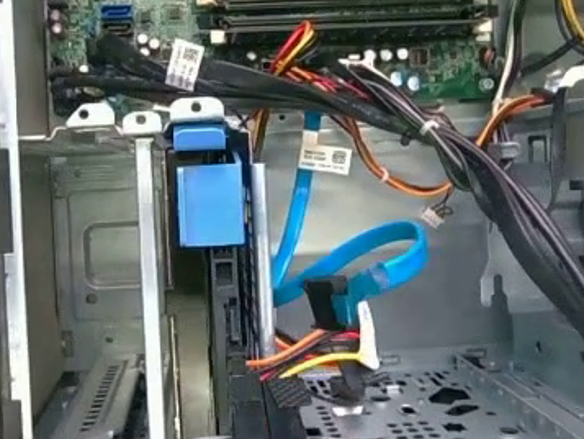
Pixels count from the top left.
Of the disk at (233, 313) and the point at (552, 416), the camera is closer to the disk at (233, 313).
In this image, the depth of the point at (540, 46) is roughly 378 mm.
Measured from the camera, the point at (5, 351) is 192 mm away.
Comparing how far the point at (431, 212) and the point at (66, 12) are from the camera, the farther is the point at (431, 212).
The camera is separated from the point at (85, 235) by 353 mm.
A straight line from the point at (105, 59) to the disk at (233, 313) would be 149 mm long.
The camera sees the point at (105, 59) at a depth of 296 mm.
